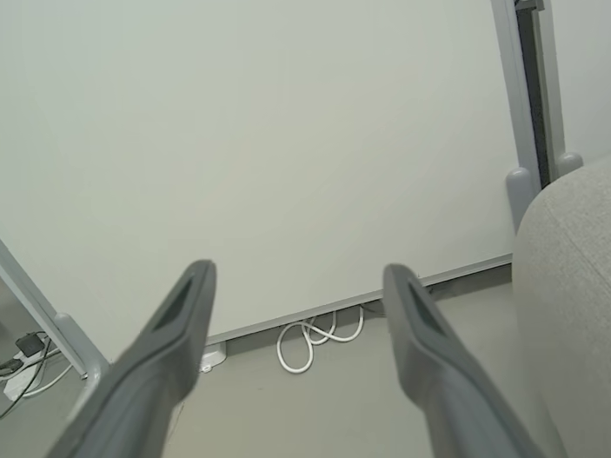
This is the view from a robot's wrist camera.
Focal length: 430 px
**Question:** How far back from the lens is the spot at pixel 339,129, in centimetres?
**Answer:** 70.1cm

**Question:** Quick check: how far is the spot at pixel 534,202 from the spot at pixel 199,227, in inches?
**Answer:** 22.0in

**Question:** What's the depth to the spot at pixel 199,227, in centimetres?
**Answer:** 79.8cm

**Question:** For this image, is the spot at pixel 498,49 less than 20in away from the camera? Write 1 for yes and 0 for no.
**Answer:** 0

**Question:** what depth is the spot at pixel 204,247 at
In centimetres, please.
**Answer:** 81.6cm

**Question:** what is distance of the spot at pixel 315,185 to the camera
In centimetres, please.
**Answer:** 74.7cm

